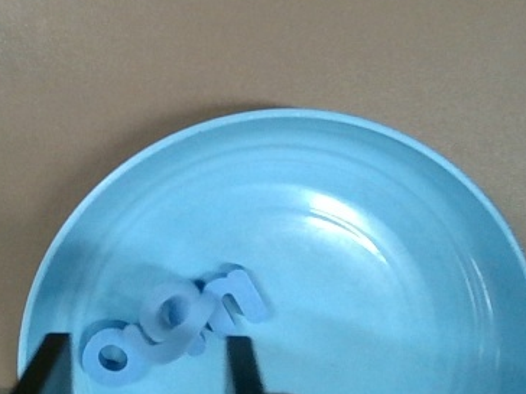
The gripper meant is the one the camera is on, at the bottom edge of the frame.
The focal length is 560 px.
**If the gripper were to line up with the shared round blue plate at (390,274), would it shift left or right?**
Right

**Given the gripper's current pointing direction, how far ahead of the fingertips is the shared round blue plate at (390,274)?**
~60 millimeters

